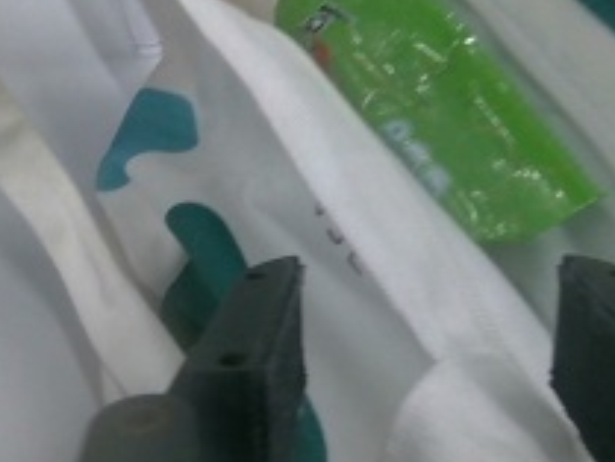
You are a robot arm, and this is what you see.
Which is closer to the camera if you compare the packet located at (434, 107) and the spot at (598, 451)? The closer one is the spot at (598, 451).
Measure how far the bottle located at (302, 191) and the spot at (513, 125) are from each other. This photo doesn't show any bottle.
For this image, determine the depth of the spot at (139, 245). Maybe 0.240 meters.
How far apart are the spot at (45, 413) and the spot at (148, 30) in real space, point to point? The distance is about 0.239 meters.
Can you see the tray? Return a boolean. False
